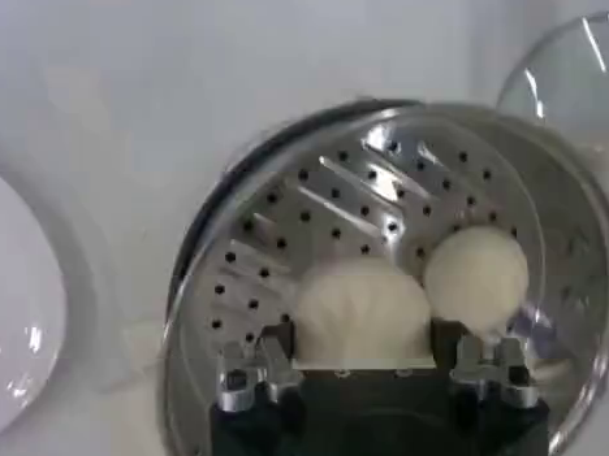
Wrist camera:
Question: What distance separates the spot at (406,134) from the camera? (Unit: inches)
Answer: 10.9 inches.

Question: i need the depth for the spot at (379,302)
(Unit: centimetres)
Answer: 18.2 centimetres.

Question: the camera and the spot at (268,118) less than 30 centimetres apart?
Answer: No.

